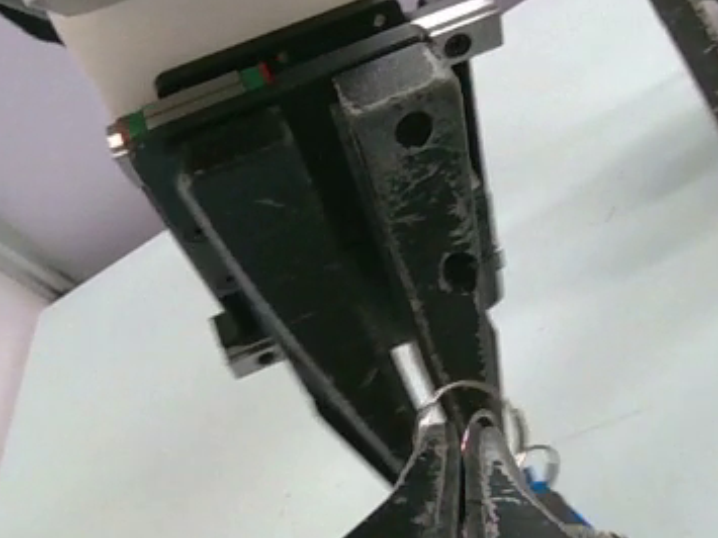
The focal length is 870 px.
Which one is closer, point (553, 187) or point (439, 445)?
point (439, 445)

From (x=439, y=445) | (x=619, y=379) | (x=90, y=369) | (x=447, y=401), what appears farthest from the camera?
(x=90, y=369)

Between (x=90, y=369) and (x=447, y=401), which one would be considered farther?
(x=90, y=369)

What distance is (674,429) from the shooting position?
430mm

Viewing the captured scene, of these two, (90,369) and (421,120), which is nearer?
(421,120)

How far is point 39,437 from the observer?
2.727 feet

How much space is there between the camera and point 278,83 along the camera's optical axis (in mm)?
166

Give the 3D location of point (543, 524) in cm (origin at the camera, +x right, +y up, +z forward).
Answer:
(2.1, -2.9, 9.5)

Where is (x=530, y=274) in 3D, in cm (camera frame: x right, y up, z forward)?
(11.3, -0.3, 56.1)

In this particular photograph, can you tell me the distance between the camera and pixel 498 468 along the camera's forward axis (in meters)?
0.116

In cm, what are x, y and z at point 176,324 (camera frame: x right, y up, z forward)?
(-15.7, -5.1, 79.6)

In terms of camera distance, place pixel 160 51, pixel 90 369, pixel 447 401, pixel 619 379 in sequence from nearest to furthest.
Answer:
1. pixel 160 51
2. pixel 447 401
3. pixel 619 379
4. pixel 90 369

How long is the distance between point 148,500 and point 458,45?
56.9 centimetres

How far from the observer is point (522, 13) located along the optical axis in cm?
74.1

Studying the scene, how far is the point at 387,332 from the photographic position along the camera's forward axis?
182 millimetres

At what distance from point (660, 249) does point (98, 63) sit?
0.410 meters

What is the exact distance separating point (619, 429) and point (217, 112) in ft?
1.145

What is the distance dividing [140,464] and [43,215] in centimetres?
36.9

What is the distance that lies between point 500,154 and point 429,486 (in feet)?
1.838

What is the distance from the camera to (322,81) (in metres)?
0.166

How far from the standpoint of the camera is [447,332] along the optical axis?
0.183 metres

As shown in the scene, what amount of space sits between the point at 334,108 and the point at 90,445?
66.7 centimetres

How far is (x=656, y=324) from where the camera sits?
0.474 metres
